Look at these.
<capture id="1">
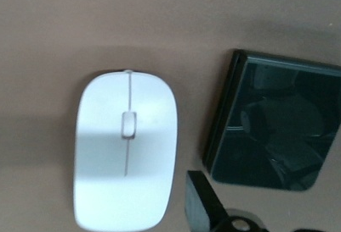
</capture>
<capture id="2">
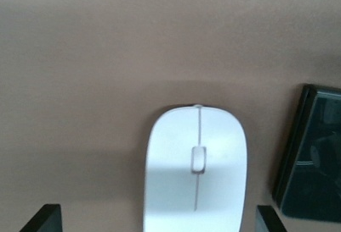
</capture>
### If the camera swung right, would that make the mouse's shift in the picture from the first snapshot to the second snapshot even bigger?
no

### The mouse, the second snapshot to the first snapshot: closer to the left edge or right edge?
left edge

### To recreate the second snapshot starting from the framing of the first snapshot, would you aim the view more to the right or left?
left

